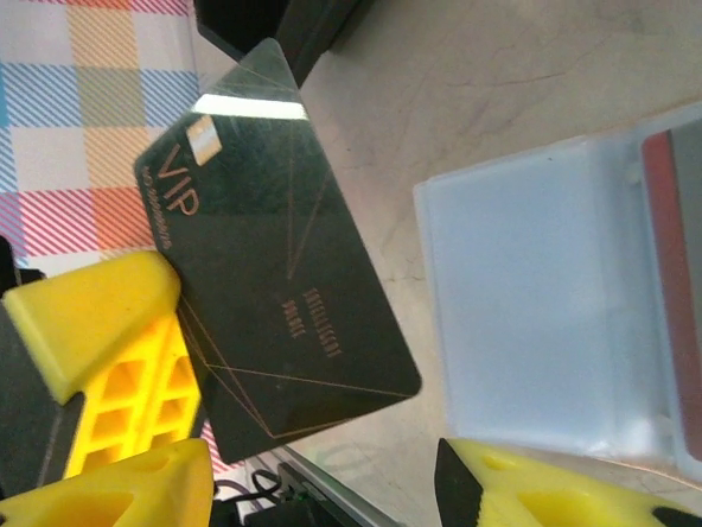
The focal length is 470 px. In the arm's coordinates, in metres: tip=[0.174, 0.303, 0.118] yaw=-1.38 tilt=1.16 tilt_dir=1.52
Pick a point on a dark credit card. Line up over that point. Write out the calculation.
Dark credit card: pixel (297, 349)
Where the gripper would land: (639, 374)
Error right in the picture: about -0.012 m
Error up in the picture: about 0.020 m
Picture right, in the arm's axes = (cos(yaw), sin(yaw)) = (cos(-1.38), sin(-1.38)) = (0.190, -0.982)
Picture up, in the arm's axes = (-sin(yaw), cos(yaw)) = (0.982, 0.190)
Move = error right * picture right + error up * picture up = -0.012 * (0.190, -0.982) + 0.020 * (0.982, 0.190) = (0.017, 0.016) m
Target = tip + move = (0.174, 0.303) + (0.017, 0.016) = (0.191, 0.319) m
Length of the move = sqrt(0.017^2 + 0.016^2) = 0.023 m
Lined up to begin with (within 0.02 m)? 0.023 >= 0.02, so no
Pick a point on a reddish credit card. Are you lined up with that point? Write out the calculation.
Reddish credit card: pixel (671, 153)
Where the gripper would land: (639, 374)
Error right in the picture: about -0.001 m
Error up in the picture: about 0.059 m
Picture right, in the arm's axes = (cos(yaw), sin(yaw)) = (cos(-1.38), sin(-1.38)) = (0.190, -0.982)
Picture up, in the arm's axes = (-sin(yaw), cos(yaw)) = (0.982, 0.190)
Move = error right * picture right + error up * picture up = -0.001 * (0.190, -0.982) + 0.059 * (0.982, 0.190) = (0.058, 0.012) m
Target = tip + move = (0.174, 0.303) + (0.058, 0.012) = (0.232, 0.315) m
Length of the move = sqrt(0.058^2 + 0.012^2) = 0.059 m
Lined up (within 0.02 m)? 0.059 >= 0.02, so no
